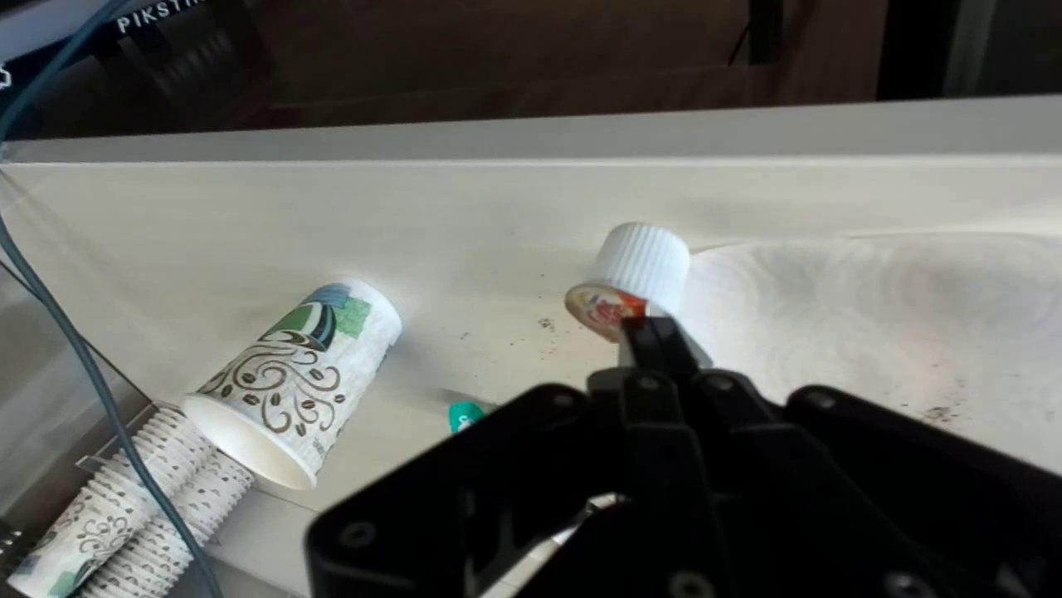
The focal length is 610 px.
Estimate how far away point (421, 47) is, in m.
0.44
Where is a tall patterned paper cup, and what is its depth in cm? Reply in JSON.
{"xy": [270, 409], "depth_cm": 32.2}
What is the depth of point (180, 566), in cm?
75.1
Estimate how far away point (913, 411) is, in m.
0.27
